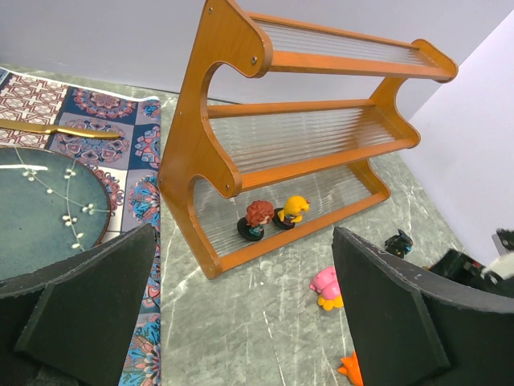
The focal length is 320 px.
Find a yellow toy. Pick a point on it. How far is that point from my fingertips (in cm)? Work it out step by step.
Where the fingertips would meet: pixel (243, 232), depth ~ 14.9 cm
Yellow toy: pixel (287, 216), depth ~ 52.9 cm
Forward = object depth - fingertip depth = 52.9 - 14.9 = 38.0 cm
Right of the fingertips ~ 6.0 cm
Down from the fingertips ~ 1.8 cm
Total distance = sqrt(forward**2 + right**2 + down**2) = sqrt(38.0**2 + 6.0**2 + 1.8**2) = 38.5 cm
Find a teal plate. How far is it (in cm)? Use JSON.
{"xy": [54, 200], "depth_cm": 42.1}
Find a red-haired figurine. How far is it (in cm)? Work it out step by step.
Location: (259, 212)
Edge pixels: (245, 239), (264, 201)
Size in pixels = sqrt((264 - 245)**2 + (239 - 201)**2) = 42 px
True size ~ 6.7 cm
Distance from the camera = focal length * true size / size in pixels = 320 * 6.7 / 42 = 51.0 cm
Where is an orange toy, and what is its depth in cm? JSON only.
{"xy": [350, 369], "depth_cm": 42.6}
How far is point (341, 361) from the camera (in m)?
0.452
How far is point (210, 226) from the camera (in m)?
0.508
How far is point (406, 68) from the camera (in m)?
0.459
